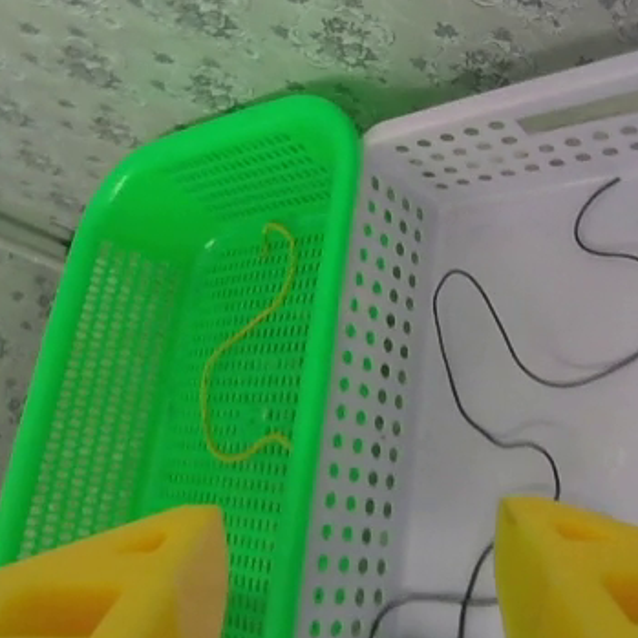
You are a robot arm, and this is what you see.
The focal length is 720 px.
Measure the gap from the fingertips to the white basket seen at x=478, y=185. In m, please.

Approx. 0.356 m.

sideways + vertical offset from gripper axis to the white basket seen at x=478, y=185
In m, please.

Right by 0.076 m / down by 0.069 m.

